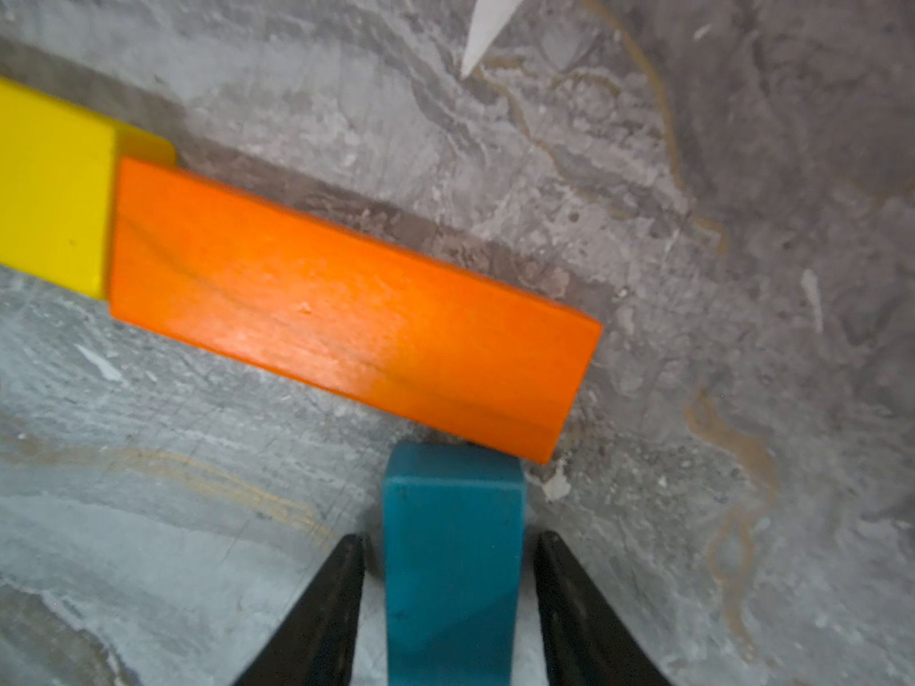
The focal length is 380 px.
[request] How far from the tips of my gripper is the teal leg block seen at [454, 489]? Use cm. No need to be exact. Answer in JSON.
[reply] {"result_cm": 3}
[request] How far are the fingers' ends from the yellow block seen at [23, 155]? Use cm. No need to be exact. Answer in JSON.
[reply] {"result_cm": 11}
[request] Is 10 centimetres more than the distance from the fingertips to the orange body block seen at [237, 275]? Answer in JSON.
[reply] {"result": true}
